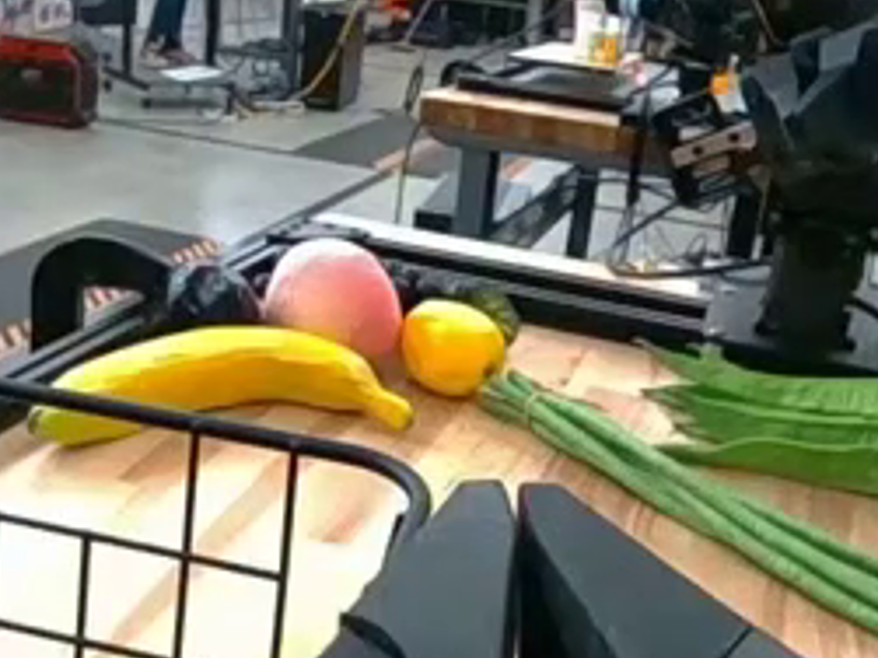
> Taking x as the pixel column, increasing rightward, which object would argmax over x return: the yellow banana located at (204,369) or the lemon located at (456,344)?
The lemon.
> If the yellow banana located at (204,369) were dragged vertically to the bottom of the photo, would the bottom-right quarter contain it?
No.
